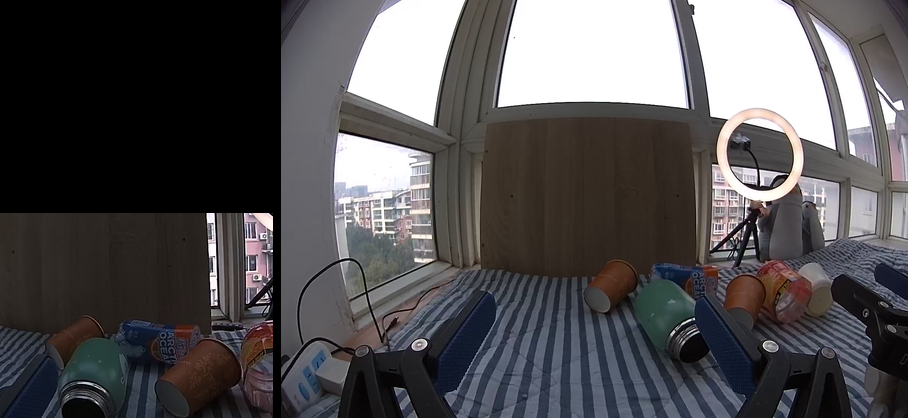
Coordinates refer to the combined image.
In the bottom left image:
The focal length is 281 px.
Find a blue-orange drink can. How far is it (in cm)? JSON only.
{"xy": [161, 340], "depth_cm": 40.7}
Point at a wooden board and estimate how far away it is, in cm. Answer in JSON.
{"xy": [100, 238], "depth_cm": 60.3}
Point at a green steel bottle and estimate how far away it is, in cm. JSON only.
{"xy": [92, 379], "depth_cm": 26.2}
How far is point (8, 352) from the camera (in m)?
0.46
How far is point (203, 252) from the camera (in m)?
0.59
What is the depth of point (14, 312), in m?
0.61
